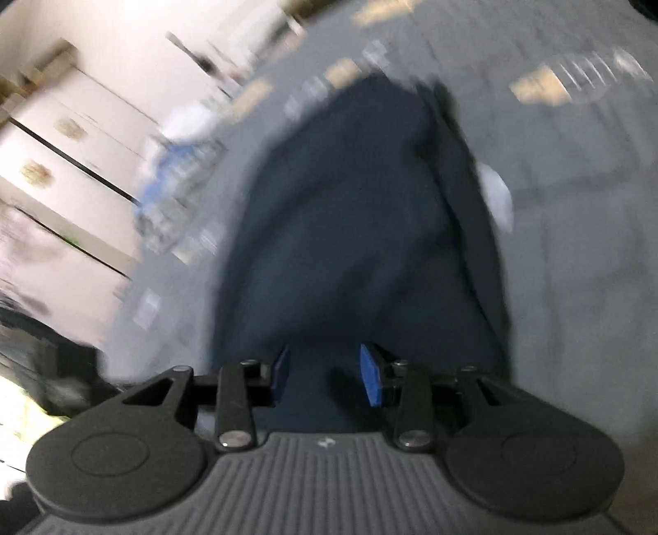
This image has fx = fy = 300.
Operator: How far away from the viewer does pixel x=548, y=392 sit? Tell me briefly.
Robot: Approximately 0.105 meters.
Operator: Where along the depth axis is pixel x=579, y=247, counting from the camera? Tell me briefly.
Robot: 0.118 meters or so.
Operator: What depth does the camera see pixel x=399, y=89 at? Tell me briefly.
Robot: About 0.224 meters.
Operator: From the camera's point of view, is pixel x=421, y=261 more than 0.081 meters away? (Y/N)
Robot: Y
